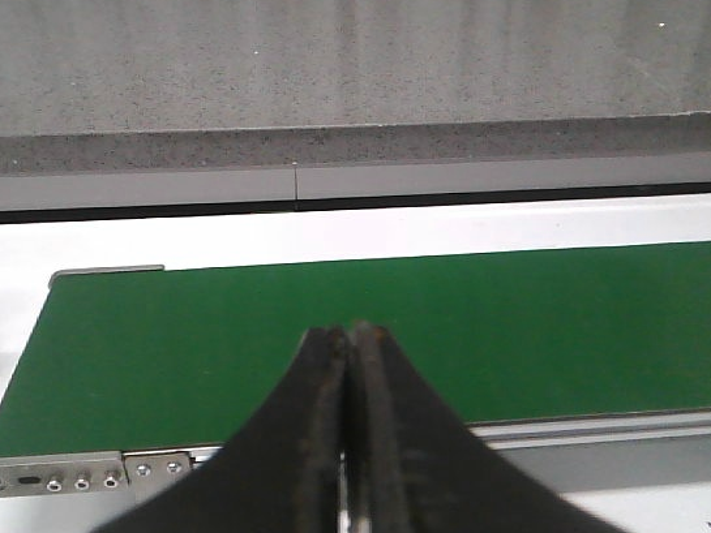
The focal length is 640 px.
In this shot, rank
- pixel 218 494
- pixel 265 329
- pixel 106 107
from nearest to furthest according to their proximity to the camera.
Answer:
pixel 218 494 < pixel 265 329 < pixel 106 107

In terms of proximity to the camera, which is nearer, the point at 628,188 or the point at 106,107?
the point at 106,107

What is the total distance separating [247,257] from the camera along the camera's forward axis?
22.84 inches

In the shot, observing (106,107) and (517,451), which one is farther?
(106,107)

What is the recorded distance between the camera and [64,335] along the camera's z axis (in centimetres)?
40.9

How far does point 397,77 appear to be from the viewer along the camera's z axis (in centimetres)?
66.6

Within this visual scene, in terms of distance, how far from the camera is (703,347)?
40.3 centimetres

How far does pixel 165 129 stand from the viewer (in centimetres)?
57.0

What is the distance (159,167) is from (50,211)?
12.6 centimetres

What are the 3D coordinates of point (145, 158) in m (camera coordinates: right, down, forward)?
(-0.194, -0.100, 0.585)

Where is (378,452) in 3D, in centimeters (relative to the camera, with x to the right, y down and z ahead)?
(0.3, 2.3, 8.0)

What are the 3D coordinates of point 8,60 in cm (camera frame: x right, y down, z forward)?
(-38.3, -22.8, 69.3)

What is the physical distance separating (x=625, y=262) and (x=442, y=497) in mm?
441

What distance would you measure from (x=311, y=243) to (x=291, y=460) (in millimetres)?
525

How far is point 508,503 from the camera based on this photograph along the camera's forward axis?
68mm

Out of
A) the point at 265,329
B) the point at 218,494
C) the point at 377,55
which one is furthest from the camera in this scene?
the point at 377,55

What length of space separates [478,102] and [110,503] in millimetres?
460

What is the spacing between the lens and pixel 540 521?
0.07m

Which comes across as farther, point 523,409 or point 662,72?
point 662,72

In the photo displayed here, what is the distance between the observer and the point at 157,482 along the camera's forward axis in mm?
353

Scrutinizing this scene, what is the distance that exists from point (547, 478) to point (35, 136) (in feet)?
1.63

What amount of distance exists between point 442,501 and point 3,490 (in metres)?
0.35

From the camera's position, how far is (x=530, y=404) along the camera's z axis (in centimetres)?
36.9
